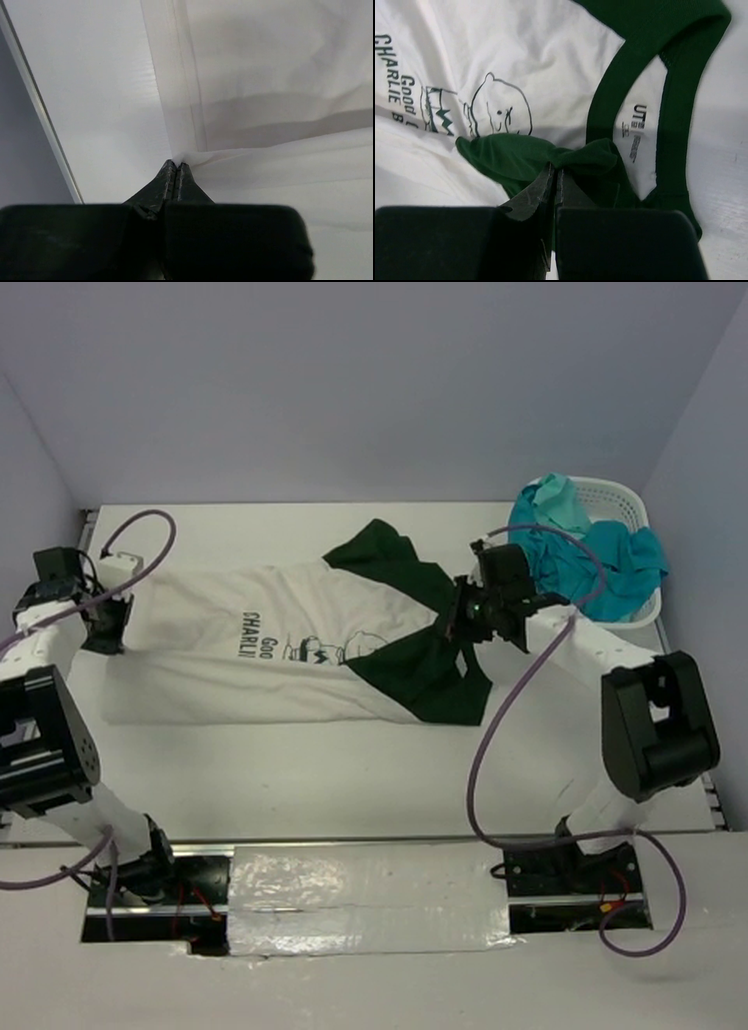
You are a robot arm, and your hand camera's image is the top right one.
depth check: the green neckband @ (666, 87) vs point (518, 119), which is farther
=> point (518, 119)
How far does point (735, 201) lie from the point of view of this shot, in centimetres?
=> 17.6 centimetres
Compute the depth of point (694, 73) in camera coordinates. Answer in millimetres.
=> 169 millimetres
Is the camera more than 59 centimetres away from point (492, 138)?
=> no
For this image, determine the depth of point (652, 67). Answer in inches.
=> 7.2 inches
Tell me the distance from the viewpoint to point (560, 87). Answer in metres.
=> 0.222 metres
